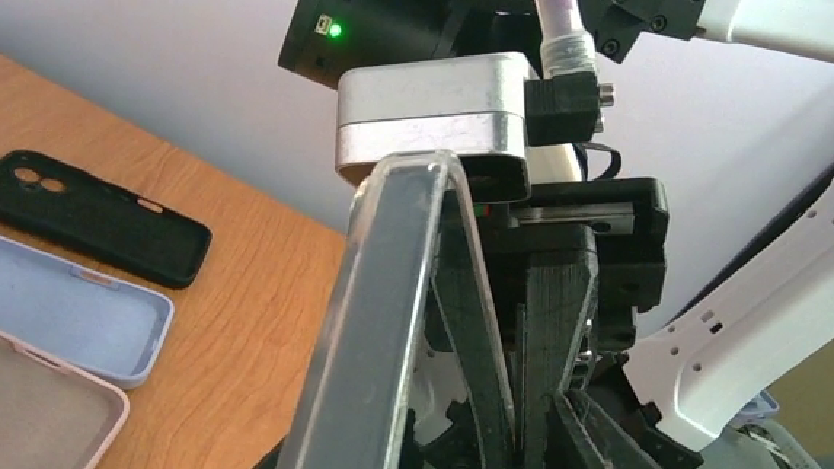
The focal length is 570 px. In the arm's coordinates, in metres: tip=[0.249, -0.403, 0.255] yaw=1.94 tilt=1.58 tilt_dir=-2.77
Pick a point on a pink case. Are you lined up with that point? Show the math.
Pink case: at (54, 415)
Where the gripper would land, going straight down: below the picture
Error right in the picture ≈ -0.096 m
Error up in the picture ≈ 0.149 m
Picture right, in the arm's axes = (cos(yaw), sin(yaw)) = (cos(1.94), sin(1.94)) = (-0.361, 0.933)
Picture up, in the arm's axes = (-sin(yaw), cos(yaw)) = (-0.933, -0.361)
Move = error right · picture right + error up · picture up = -0.096 · (-0.361, 0.933) + 0.149 · (-0.933, -0.361) = (-0.104, -0.143) m
New position = tip + move = (0.249, -0.403) + (-0.104, -0.143) = (0.145, -0.546) m
Length of the move = √((-0.104)² + (-0.143)²) = 0.177 m
Lined up (within 0.02 m)? 0.177 ≥ 0.02, so no
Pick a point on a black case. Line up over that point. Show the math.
Black case: at (67, 207)
Where the gripper would land, going straight down: below the picture
Error right in the picture ≈ -0.187 m
Error up in the picture ≈ 0.299 m
Picture right, in the arm's axes = (cos(yaw), sin(yaw)) = (cos(1.94), sin(1.94)) = (-0.361, 0.933)
Picture up, in the arm's axes = (-sin(yaw), cos(yaw)) = (-0.933, -0.361)
Move = error right · picture right + error up · picture up = -0.187 · (-0.361, 0.933) + 0.299 · (-0.933, -0.361) = (-0.211, -0.282) m
New position = tip + move = (0.249, -0.403) + (-0.211, -0.282) = (0.038, -0.685) m
Length of the move = √((-0.211)² + (-0.282)²) = 0.352 m
Lined up already (within 0.02 m)? 0.352 ≥ 0.02, so no
